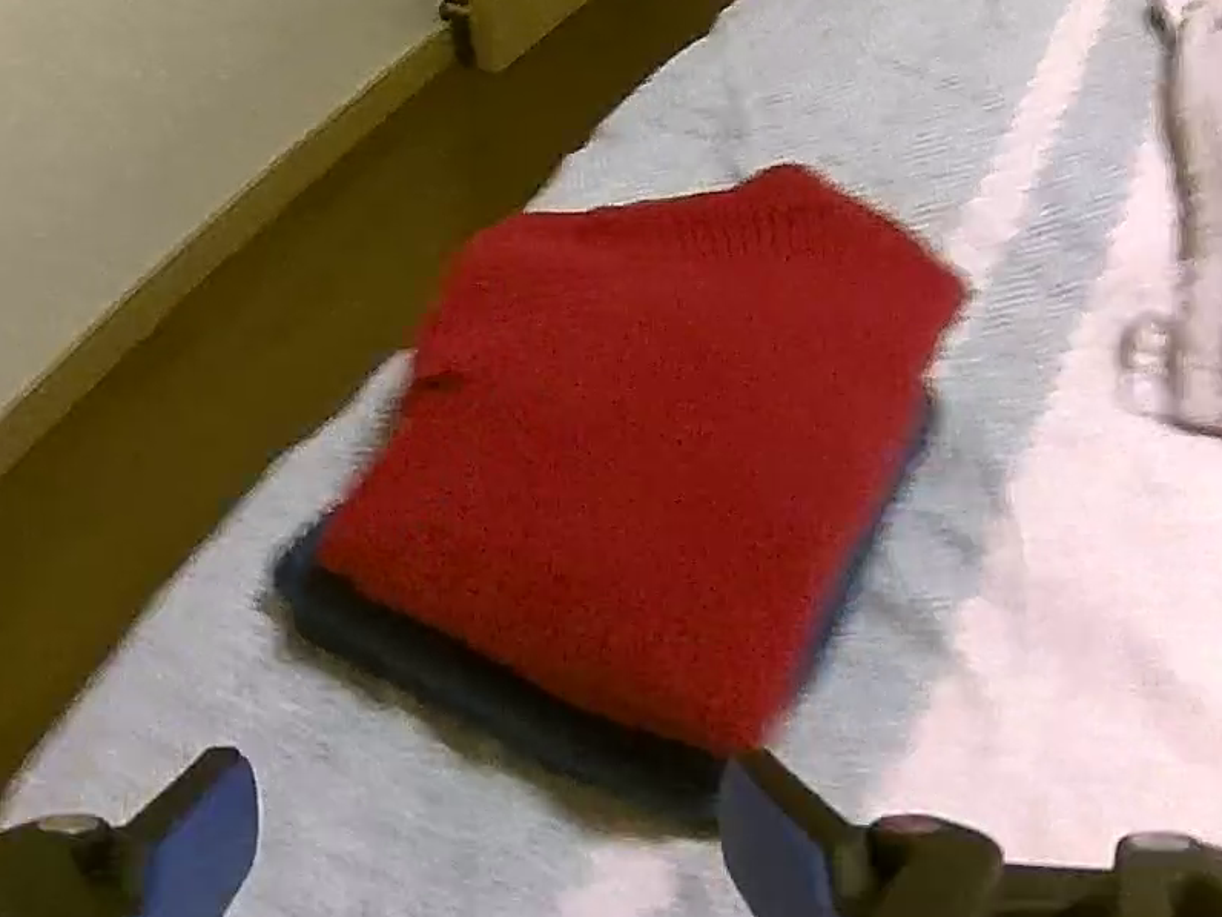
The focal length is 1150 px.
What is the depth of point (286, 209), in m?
1.759
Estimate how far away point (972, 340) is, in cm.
65.5
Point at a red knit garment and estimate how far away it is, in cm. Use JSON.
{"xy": [628, 481], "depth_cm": 46.7}
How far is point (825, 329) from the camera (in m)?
0.509
